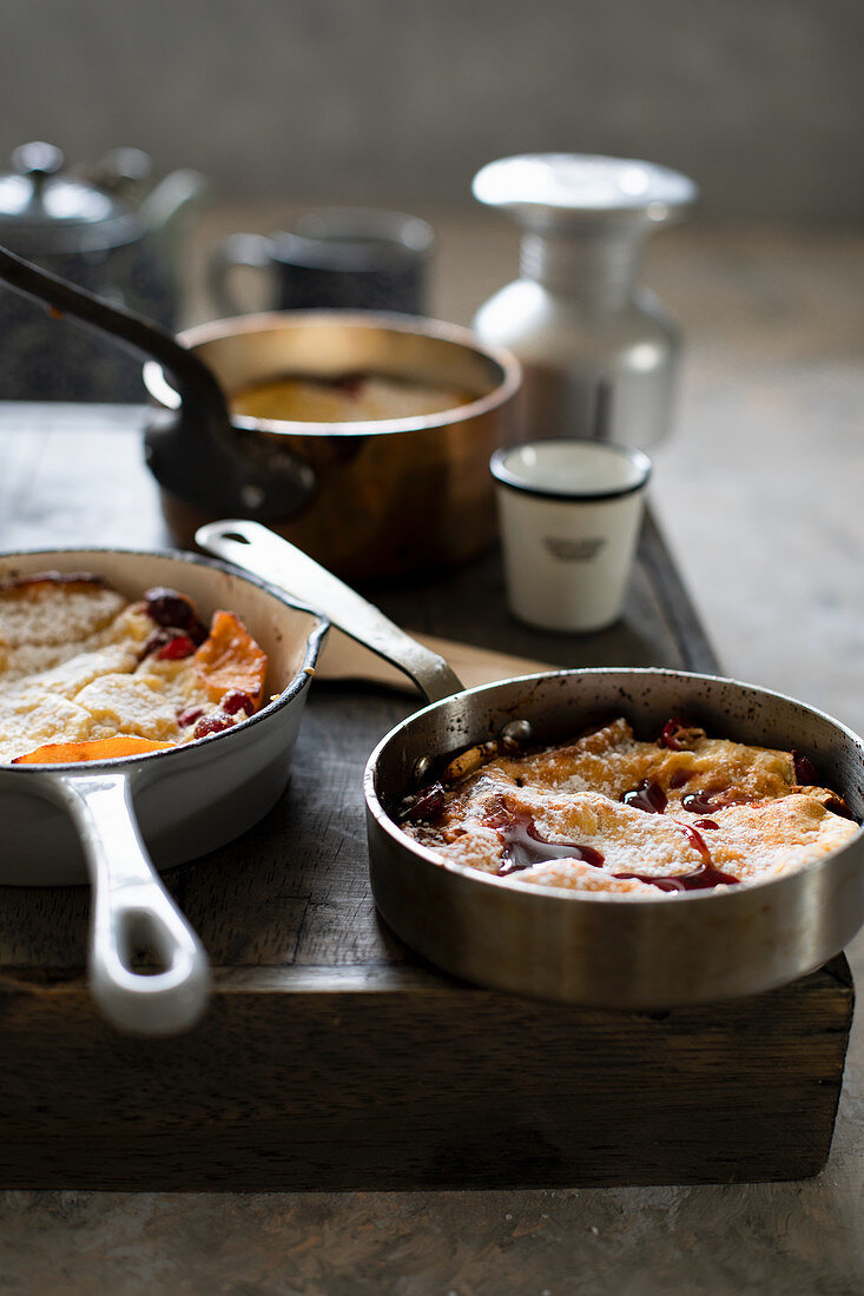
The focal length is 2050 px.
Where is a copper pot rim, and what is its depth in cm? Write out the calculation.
Position in the image: (350, 321)
Opposite edges: (149, 362), (519, 377)
Apparent size = sqrt((519 - 149)**2 + (377 - 362)**2) = 370 px
Actual size ~ 16.9 cm
Distance from the camera = focal length * actual size / apparent size = 2050 * 16.9 / 370 = 93.6 cm
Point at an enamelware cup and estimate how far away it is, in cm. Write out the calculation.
Position in the image: (568, 529)
Opposite edges: (564, 630), (574, 440)
Apparent size = sqrt((574 - 564)**2 + (630 - 440)**2) = 190 px
Actual size ~ 7.8 cm
Distance from the camera = focal length * actual size / apparent size = 2050 * 7.8 / 190 = 84.2 cm
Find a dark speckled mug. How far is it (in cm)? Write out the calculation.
Position in the image: (335, 262)
Opposite edges: (210, 270), (428, 257)
Apparent size = sqrt((428 - 210)**2 + (270 - 257)**2) = 218 px
Actual size ~ 13.8 cm
Distance from the camera = focal length * actual size / apparent size = 2050 * 13.8 / 218 = 129.8 cm
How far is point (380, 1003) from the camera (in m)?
0.651
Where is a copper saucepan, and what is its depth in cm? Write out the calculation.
Position in the image: (368, 461)
Opposite edges: (152, 362), (492, 489)
Apparent size = sqrt((492 - 152)**2 + (489 - 362)**2) = 363 px
Actual size ~ 15.2 cm
Distance from the camera = focal length * actual size / apparent size = 2050 * 15.2 / 363 = 85.8 cm
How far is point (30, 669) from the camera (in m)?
0.744
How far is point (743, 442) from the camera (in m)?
1.444
